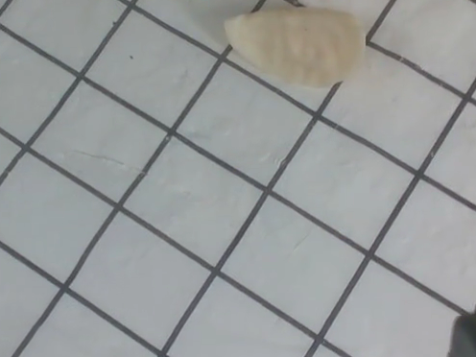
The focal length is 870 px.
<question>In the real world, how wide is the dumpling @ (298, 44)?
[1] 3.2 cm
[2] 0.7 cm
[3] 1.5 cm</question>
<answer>1</answer>
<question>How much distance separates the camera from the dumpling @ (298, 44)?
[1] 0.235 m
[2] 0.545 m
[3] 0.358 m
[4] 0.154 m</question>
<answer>3</answer>
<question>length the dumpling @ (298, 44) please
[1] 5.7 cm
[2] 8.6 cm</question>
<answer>1</answer>
